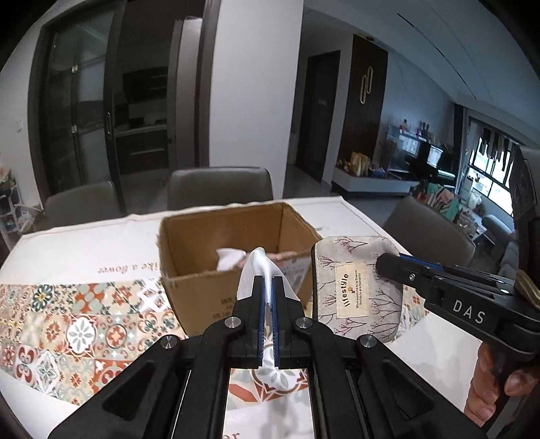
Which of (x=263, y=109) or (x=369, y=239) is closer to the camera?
(x=369, y=239)

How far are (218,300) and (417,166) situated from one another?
4087 millimetres

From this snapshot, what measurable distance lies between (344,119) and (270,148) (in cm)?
150.0

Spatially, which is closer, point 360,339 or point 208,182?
point 360,339

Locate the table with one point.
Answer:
[84,250]

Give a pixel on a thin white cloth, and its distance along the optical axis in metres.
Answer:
(262,270), 0.131 metres

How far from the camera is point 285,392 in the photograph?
237 millimetres

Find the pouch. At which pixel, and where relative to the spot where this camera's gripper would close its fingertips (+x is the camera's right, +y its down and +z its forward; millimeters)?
(358, 287), offset (72, 11, 18)

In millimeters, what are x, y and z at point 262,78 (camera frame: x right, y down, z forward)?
(-32, -1017, 1133)

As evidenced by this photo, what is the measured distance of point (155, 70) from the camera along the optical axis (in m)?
2.16

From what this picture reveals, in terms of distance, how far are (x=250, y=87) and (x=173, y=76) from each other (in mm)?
616

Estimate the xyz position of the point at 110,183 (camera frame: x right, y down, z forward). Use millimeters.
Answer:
(-554, -163, 567)

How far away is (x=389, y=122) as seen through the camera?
2.42 metres

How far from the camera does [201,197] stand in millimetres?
684

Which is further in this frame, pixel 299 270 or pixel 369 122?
pixel 369 122

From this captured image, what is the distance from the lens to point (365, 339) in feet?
0.21

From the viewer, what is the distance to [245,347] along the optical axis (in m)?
0.07

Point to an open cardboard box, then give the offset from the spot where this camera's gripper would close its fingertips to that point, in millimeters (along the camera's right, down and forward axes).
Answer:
(236,230), offset (-58, -34, 260)

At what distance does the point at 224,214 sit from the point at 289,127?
128.7 cm

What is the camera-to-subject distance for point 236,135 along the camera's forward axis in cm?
132.0

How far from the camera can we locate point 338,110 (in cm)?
232.9
